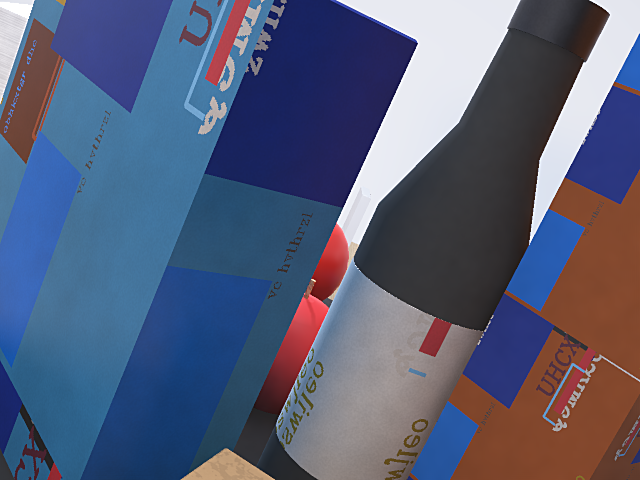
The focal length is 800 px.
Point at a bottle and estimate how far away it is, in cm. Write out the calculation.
Position in the image: (433, 265)
Endpoints: (375, 211), (510, 279)
Apparent size = sqrt((510 - 375)^2 + (279 - 211)^2) = 151 px
Real size ≈ 5.4 cm
Distance from the camera = focal length * real size / apparent size = 800 * 5.4 / 151 = 28.6 cm
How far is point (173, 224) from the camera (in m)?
0.234
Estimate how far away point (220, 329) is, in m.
0.258
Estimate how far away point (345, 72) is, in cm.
24.0
